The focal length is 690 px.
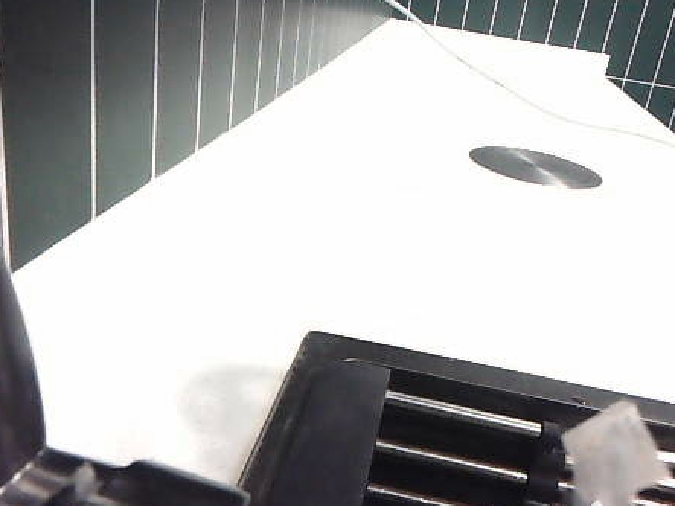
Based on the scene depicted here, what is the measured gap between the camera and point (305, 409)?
340 millimetres

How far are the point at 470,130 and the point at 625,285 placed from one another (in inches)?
19.37

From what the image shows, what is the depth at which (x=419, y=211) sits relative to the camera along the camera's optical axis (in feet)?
2.148

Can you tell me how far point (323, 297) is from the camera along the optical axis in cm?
46.9

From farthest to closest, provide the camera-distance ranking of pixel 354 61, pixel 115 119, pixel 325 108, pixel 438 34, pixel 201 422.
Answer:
pixel 438 34, pixel 354 61, pixel 325 108, pixel 115 119, pixel 201 422

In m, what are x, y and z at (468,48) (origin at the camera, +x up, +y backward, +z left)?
(0.525, -1.743, -0.335)

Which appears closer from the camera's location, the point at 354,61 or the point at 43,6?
the point at 43,6

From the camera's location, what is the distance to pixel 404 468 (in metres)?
0.387

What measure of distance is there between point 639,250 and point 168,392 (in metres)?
0.463

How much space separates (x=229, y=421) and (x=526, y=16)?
1706 millimetres

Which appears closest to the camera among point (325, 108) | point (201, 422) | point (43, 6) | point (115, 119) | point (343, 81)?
point (43, 6)

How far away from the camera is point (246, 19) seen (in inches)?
22.87

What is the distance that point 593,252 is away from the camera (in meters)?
0.612

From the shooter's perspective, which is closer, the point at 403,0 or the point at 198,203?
the point at 198,203

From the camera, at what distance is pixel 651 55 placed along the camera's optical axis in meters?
1.774

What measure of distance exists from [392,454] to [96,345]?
17.0 centimetres

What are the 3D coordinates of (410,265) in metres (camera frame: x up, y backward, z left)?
(-0.010, -0.536, -0.057)

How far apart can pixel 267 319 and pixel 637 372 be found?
235 mm

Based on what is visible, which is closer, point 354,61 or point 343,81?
point 343,81

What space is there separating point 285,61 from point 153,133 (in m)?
0.335

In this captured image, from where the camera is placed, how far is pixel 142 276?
1.512ft

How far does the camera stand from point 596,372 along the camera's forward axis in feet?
1.384

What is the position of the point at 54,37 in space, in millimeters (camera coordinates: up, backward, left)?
(96, -315, 125)
